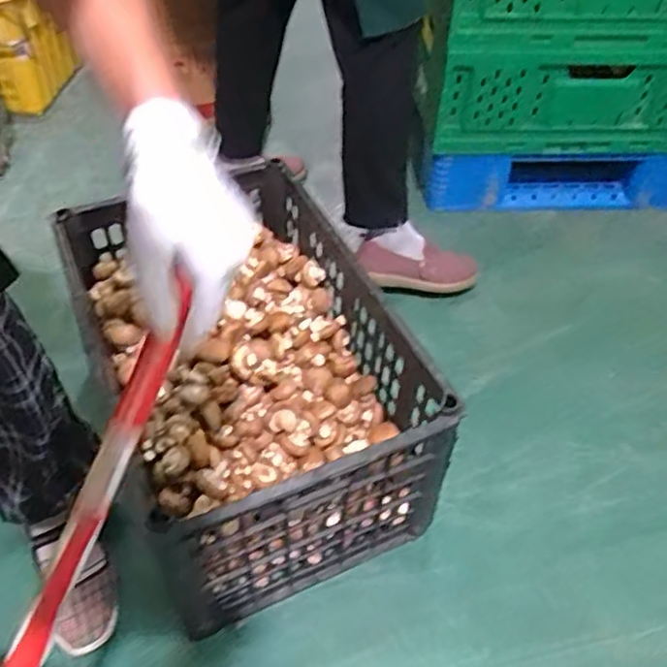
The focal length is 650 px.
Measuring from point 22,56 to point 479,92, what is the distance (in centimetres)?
106.4

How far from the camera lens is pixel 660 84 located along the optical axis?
127.2cm

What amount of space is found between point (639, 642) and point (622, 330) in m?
0.569

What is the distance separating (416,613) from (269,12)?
1.097 m

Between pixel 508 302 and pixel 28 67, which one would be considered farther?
pixel 28 67

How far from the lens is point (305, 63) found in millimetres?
1416

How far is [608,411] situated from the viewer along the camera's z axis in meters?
1.054

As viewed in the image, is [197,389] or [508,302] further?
[508,302]

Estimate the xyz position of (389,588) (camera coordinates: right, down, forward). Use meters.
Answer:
(0.075, 0.343, 0.868)

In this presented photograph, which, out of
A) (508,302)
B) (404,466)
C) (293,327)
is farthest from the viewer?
(508,302)

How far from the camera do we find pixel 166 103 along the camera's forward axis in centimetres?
39.0

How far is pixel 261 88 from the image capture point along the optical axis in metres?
1.306

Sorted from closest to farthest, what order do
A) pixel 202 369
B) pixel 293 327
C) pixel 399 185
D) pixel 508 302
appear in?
pixel 202 369 < pixel 293 327 < pixel 399 185 < pixel 508 302

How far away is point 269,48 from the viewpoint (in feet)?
4.193

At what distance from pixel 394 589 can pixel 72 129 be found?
4.379ft

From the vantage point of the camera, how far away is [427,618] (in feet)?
2.758

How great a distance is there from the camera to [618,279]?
128.1 cm

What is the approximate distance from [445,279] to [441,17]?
0.499 m

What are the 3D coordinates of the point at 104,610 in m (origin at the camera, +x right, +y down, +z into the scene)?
(-0.287, 0.347, 0.810)

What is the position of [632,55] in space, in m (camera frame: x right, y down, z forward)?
(0.543, -0.504, 1.173)

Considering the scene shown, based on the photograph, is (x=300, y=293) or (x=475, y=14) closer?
(x=300, y=293)

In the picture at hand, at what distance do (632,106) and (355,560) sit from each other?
1074 millimetres

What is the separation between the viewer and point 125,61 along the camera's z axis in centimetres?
38.7
